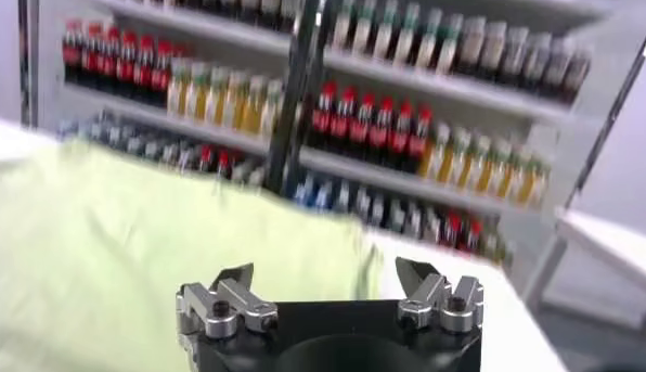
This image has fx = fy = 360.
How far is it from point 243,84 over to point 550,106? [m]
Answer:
1.00 metres.
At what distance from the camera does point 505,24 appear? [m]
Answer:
1.19 metres.
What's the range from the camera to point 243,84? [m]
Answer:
1.21 metres.
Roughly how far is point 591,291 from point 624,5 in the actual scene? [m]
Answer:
1.37 metres.
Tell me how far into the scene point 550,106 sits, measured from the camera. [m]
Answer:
1.13 metres.
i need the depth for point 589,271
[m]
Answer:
1.77 metres.
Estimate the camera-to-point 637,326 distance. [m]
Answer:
1.80 metres.
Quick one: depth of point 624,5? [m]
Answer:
1.09 metres.
